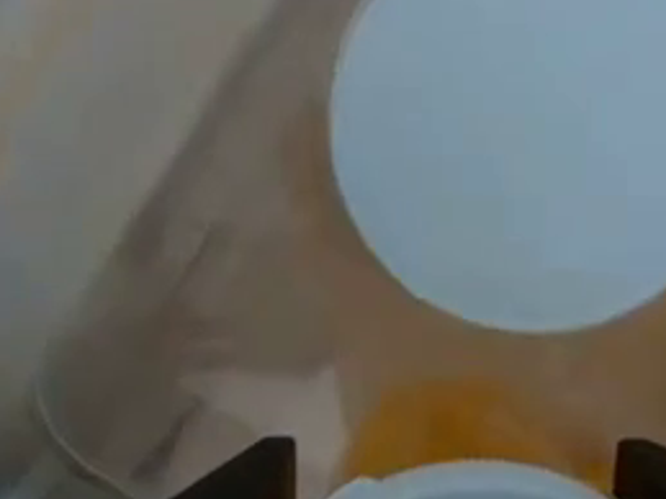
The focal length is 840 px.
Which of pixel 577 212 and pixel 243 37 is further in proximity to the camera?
pixel 243 37

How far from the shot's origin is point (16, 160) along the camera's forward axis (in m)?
0.161

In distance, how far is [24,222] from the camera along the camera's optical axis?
162mm

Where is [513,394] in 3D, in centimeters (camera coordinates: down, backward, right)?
(2.9, -16.5, 3.7)

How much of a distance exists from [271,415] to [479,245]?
0.291 ft

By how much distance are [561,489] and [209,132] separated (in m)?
0.105

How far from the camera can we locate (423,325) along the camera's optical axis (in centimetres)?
16.3

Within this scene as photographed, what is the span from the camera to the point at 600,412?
0.165 meters

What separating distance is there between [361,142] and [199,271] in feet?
0.265

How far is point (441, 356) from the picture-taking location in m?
0.164

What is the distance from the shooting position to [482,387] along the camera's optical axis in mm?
165

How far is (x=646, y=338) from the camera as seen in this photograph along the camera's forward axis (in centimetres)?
16.2

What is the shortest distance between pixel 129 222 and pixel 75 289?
17 mm

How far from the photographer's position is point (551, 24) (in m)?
0.087

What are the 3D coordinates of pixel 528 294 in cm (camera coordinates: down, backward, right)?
(0.5, -9.0, 2.1)

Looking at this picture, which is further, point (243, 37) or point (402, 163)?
point (243, 37)

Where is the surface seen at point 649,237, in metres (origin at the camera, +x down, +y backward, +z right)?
(-0.001, -0.089, 0.034)

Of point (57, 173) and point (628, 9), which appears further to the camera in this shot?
point (57, 173)

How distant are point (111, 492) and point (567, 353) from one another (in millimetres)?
96

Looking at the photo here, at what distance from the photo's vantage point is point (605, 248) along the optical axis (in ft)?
0.292

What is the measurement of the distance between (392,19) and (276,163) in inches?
2.91
